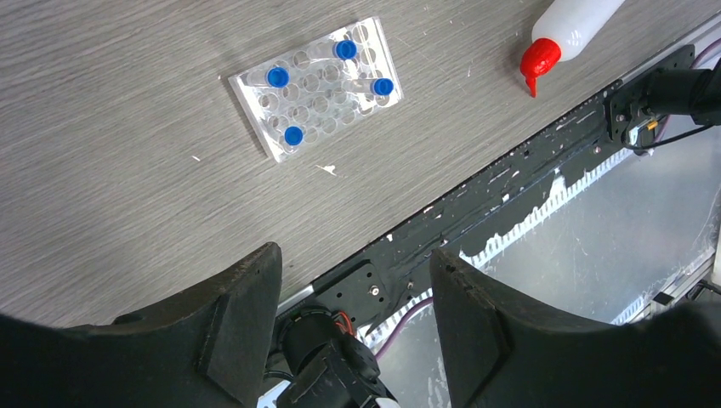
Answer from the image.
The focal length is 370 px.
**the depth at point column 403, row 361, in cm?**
48.3 cm.

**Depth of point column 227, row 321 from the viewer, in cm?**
8.8 cm.

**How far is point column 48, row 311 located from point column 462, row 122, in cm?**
42.8 cm.

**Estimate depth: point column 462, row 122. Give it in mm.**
419 mm.

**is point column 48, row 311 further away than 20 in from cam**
No.

